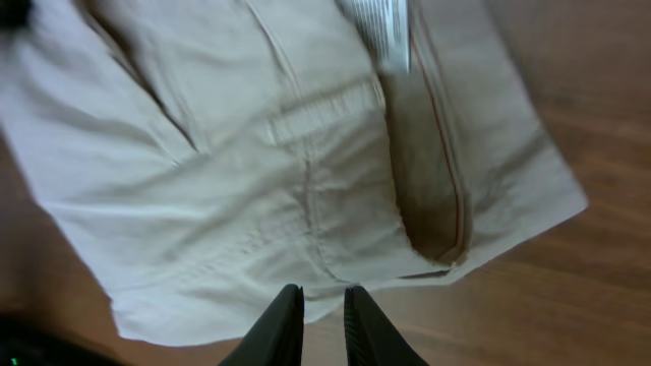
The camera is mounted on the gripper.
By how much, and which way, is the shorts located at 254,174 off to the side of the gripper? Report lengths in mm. 45 to the left
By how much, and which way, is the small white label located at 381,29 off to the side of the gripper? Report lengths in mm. 30 to the right
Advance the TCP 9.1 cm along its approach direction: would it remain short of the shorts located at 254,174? yes
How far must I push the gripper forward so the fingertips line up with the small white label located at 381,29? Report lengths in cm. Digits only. 11.4
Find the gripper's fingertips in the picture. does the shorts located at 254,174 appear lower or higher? higher
